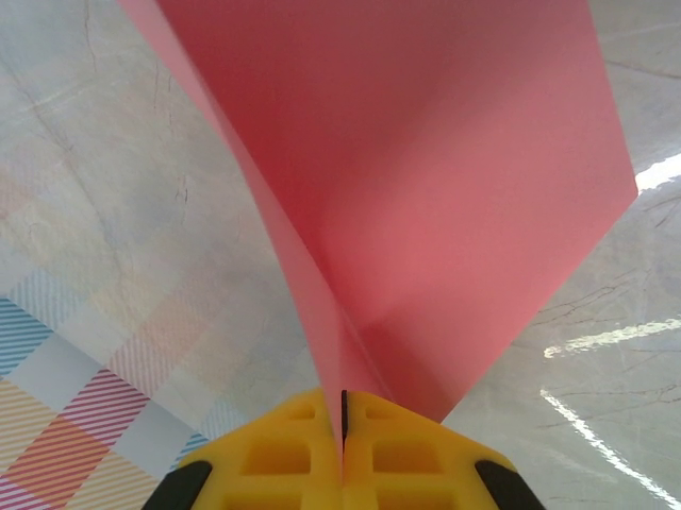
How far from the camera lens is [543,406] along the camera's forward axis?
0.164m

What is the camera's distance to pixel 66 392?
57.6 cm

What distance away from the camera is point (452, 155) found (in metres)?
0.103

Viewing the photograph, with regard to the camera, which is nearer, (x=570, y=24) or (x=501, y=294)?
(x=570, y=24)

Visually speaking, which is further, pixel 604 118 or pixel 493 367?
pixel 493 367

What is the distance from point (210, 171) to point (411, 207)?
8.0cm

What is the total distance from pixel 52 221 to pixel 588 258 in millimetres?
299

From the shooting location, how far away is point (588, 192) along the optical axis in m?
0.095

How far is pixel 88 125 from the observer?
171mm

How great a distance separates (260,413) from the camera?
0.372 metres

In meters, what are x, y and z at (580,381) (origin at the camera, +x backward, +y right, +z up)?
(-0.144, 0.085, -0.044)

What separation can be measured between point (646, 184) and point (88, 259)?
312 mm

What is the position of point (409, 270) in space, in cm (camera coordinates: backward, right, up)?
(-13.2, 2.3, -0.4)

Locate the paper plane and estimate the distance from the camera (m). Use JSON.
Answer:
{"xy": [426, 191], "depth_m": 0.112}

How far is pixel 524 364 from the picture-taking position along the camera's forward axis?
0.152 m

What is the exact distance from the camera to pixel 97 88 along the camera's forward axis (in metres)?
0.152

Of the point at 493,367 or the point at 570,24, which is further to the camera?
the point at 493,367
